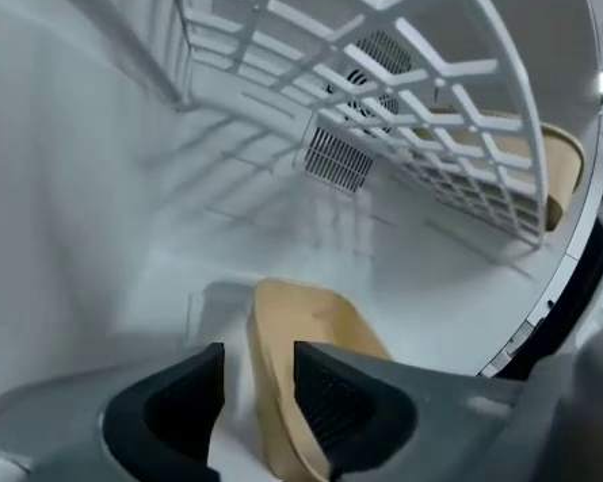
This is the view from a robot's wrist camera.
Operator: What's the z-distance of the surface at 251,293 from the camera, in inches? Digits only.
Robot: 9.0
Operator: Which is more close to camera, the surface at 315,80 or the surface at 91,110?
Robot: surface at 91,110
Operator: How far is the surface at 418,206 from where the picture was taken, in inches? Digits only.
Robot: 12.1
